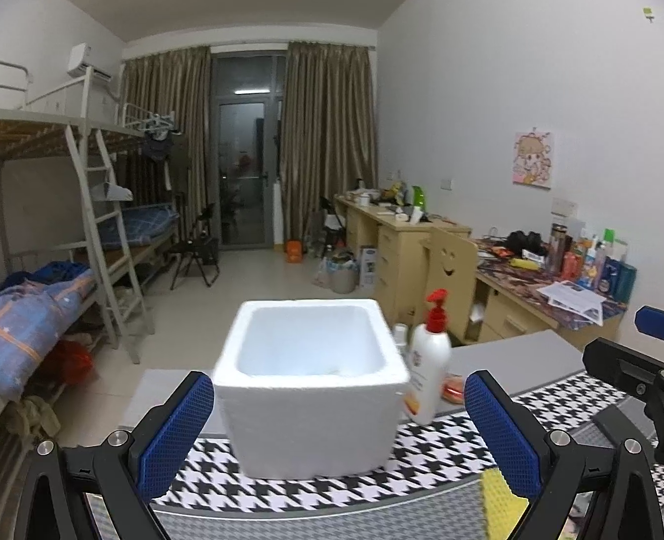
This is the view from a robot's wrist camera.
> Is it the case that point (551, 140) lies farther from the camera than point (370, 96)? Write 1 for yes and 0 for no.
0
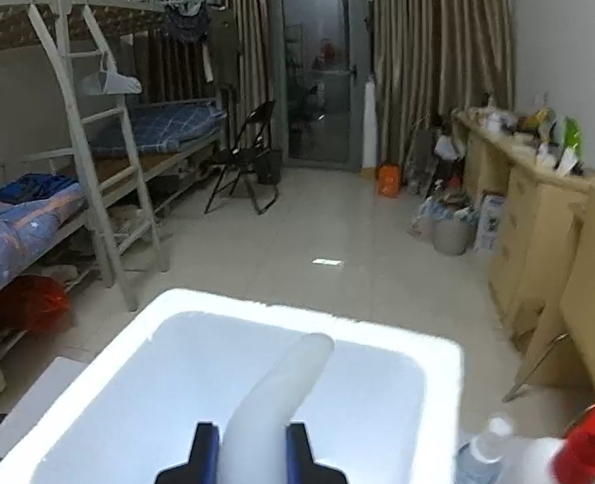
> Is it the case that point (173, 436) lies farther from the camera than point (267, 103)? Write 1 for yes and 0 for no.
0
